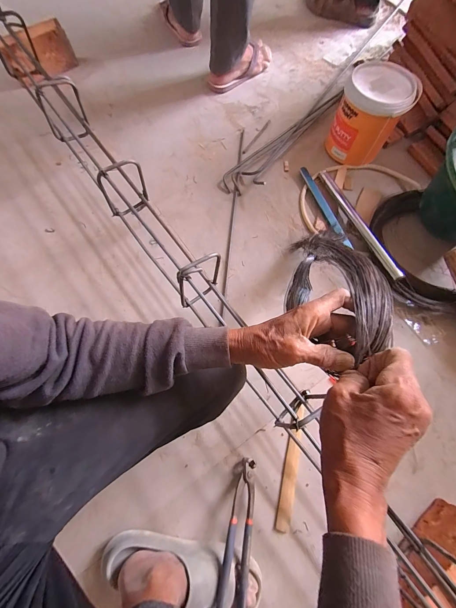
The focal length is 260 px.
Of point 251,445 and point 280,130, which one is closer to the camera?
point 251,445

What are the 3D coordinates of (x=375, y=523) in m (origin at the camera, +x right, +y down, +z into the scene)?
(0.104, 0.154, 0.186)

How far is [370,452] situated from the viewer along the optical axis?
20.4cm

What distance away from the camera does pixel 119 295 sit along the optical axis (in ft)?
2.086

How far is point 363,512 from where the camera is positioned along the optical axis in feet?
0.612

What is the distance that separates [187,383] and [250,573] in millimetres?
391

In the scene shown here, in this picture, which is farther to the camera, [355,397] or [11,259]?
[11,259]

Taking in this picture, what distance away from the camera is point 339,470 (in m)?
0.205

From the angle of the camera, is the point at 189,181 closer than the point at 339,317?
No

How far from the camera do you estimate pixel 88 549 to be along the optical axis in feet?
1.564

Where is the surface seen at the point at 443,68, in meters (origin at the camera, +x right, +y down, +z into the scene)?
(0.554, -0.606, 0.678)

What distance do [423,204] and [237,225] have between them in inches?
18.84

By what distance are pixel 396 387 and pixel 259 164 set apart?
2.253ft

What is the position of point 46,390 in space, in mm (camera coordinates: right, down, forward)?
(-192, 92, 280)

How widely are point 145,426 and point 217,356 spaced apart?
13.4 cm

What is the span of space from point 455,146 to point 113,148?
824 mm

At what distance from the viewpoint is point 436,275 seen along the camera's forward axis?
64.3cm

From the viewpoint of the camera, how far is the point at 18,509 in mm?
266

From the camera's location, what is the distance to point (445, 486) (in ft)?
1.726

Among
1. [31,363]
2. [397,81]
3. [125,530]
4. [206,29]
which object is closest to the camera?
[31,363]

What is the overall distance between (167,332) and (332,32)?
118.2 cm

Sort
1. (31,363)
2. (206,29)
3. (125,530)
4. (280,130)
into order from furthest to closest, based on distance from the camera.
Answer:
(206,29) → (280,130) → (125,530) → (31,363)

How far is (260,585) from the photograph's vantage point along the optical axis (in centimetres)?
46.4
